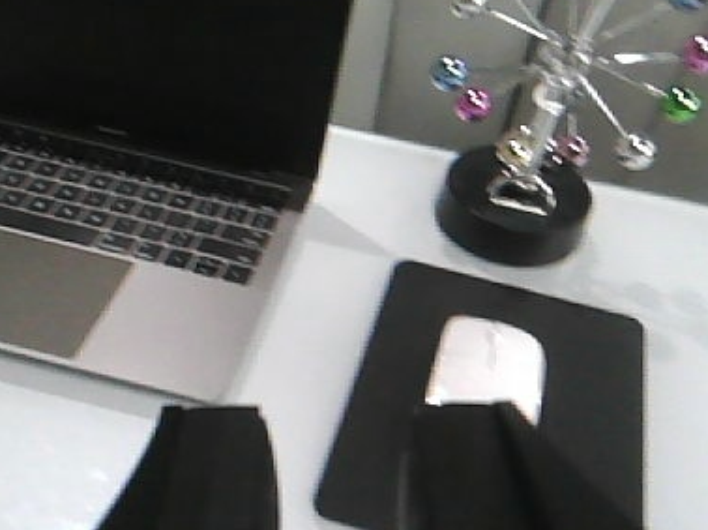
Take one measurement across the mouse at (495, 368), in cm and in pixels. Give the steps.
Physical span: about 6.1 cm
Opposite edges: (434, 356), (544, 378)
Span in the image = sqrt((544 - 434)^2 + (378 - 356)^2) = 112 px
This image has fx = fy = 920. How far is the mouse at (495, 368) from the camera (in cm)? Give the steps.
Depth = focal length * physical span / span in the image = 920 * 6.1 / 112 = 50.1 cm
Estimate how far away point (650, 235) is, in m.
0.66
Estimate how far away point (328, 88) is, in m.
0.61
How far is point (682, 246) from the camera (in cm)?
65.4
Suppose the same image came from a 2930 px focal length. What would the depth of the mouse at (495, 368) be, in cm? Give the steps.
Depth = focal length * physical span / span in the image = 2930 * 6.1 / 112 = 159.6 cm
